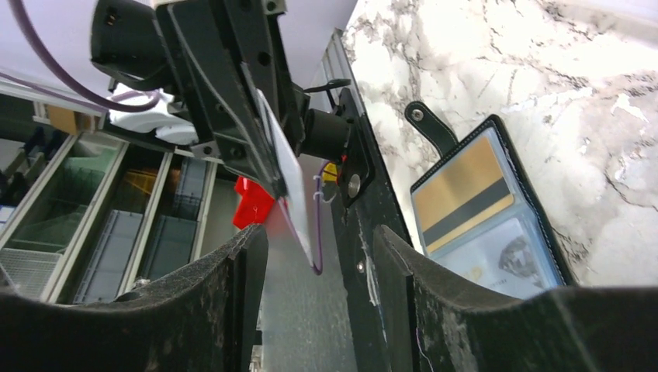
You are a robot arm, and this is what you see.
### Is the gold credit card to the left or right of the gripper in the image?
right

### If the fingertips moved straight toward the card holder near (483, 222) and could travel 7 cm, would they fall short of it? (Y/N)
Y.

